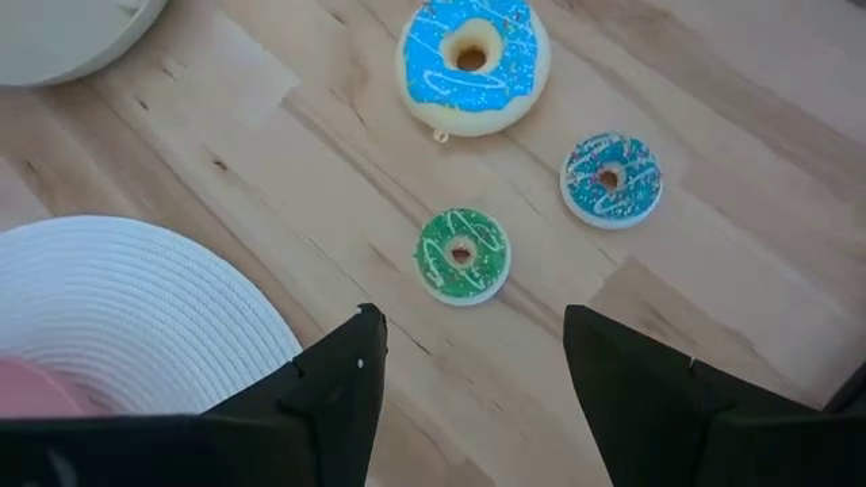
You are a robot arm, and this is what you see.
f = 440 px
If the gripper slid straight sideways into the tiny blue donut at column 612, row 184, which side of the tiny blue donut at column 612, row 184, as the camera sees it, would take the hit, left or right?
left
If you ran np.fliplr on the photo, which side would the tiny blue donut at column 612, row 184 appear on, right or left?
left
Scanning this photo from top to bottom, which of the tiny blue donut at column 612, row 184 or the larger blue donut at column 464, row 89 do you reach last?
the tiny blue donut
